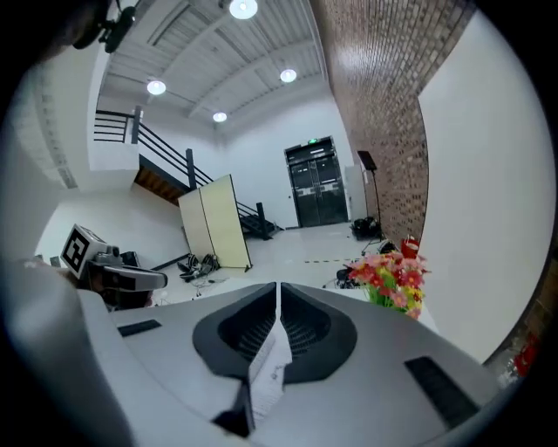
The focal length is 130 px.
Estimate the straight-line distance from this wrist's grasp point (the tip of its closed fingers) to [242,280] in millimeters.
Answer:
583

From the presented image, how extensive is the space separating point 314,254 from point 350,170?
9.022 feet

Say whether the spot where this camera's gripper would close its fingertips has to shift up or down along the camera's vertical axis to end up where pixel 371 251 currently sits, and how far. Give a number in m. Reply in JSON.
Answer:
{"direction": "down", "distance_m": 0.501}

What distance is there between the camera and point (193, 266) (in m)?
2.55

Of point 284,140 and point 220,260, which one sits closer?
point 220,260

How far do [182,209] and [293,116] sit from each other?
17.151 feet

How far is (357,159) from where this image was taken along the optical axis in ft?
11.57

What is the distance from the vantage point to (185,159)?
3101 millimetres

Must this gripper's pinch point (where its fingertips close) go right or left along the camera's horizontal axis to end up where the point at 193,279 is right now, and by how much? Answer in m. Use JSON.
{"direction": "left", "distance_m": 1.755}

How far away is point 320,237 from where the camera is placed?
3.66 meters

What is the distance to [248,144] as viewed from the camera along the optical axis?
5417 millimetres

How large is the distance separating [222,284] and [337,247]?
8.561ft

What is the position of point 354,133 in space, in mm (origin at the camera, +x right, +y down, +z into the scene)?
(2078, -2419, 2971)

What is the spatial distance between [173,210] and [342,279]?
5.05 meters

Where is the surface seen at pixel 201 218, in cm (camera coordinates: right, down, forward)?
(-171.4, -3.3, 265.2)

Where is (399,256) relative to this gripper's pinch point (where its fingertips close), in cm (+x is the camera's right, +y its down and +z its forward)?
(27.9, 2.9, 12.4)

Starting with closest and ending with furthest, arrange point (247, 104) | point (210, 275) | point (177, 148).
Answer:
point (210, 275) < point (177, 148) < point (247, 104)

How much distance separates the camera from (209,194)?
246.6cm

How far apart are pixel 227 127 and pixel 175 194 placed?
449.8 centimetres

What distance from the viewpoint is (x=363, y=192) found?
3452 millimetres

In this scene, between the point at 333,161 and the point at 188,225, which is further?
the point at 333,161

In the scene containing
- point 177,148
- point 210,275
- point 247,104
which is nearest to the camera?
point 210,275

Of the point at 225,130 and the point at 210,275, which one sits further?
the point at 225,130

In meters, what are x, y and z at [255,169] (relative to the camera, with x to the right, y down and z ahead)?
(-1.048, -2.227, 5.547)

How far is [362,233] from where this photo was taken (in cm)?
270.2

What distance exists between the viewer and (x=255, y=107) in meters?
4.95

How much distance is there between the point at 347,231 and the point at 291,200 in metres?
2.56
